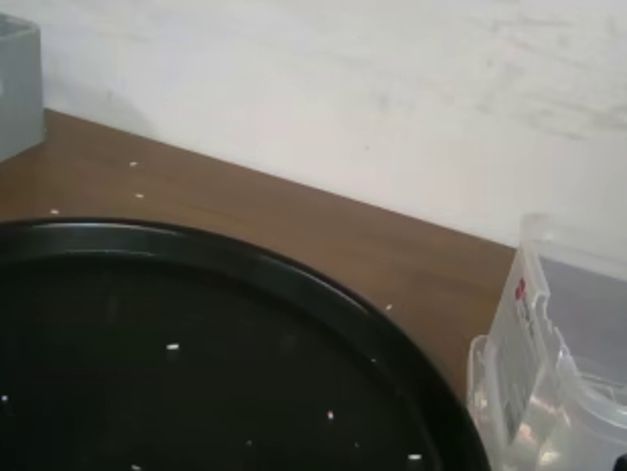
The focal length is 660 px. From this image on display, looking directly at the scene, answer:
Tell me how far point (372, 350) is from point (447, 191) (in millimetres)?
250

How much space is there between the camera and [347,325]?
0.424m

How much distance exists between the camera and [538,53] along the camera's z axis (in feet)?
1.807

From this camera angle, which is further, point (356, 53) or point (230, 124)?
point (230, 124)

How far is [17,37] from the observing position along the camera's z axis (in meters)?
0.528

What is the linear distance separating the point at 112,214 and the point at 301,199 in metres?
0.178

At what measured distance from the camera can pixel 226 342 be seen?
1.290ft

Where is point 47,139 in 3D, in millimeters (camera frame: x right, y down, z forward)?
(-248, -90, 604)

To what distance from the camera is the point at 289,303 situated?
443mm

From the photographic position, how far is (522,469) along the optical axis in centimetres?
30.5

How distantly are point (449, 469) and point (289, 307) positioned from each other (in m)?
0.154

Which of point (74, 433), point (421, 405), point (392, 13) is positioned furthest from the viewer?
point (392, 13)

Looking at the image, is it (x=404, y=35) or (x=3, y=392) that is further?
(x=404, y=35)

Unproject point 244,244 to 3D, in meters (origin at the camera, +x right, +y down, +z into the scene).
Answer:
(-0.049, 0.007, 0.466)

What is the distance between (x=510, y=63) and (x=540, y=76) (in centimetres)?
2.7

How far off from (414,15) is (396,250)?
0.199 metres

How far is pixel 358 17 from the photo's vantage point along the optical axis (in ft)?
1.873

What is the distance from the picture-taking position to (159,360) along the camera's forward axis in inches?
14.42

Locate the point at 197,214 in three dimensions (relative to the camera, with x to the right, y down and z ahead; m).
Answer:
(-0.096, -0.017, 0.540)

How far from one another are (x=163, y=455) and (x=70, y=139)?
1.308 feet

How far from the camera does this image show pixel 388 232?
0.588 m

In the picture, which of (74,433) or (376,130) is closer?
(74,433)

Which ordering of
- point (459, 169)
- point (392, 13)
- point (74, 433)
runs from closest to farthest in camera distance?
point (74, 433), point (392, 13), point (459, 169)
